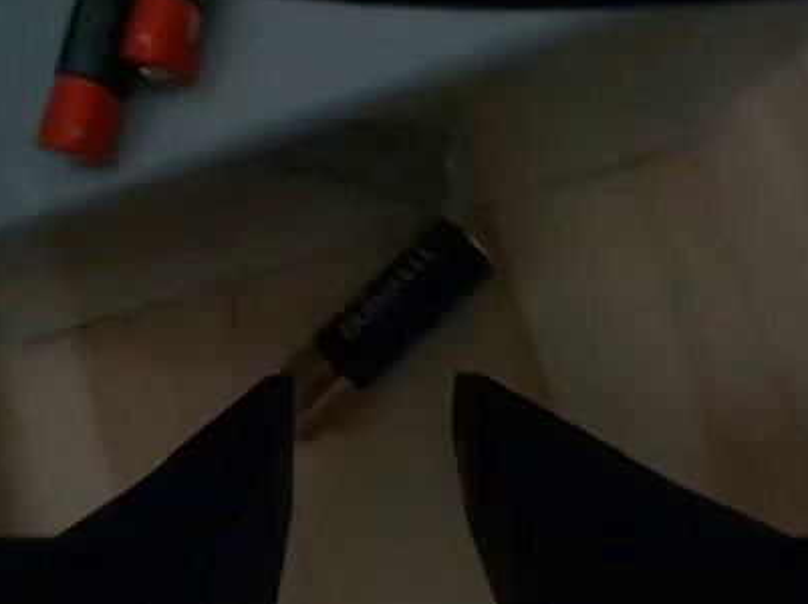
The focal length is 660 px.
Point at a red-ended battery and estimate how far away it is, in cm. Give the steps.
Location: (95, 77)
Edges: (59, 56), (136, 77)
Apparent span = √((136 − 59)² + (77 − 56)²) = 80 px
True span ≈ 1.6 cm
Distance = focal length × true span / apparent span = 660 × 1.6 / 80 = 13.2 cm
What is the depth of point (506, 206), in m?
0.121
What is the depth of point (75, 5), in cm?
13.8
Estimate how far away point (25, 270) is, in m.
0.093
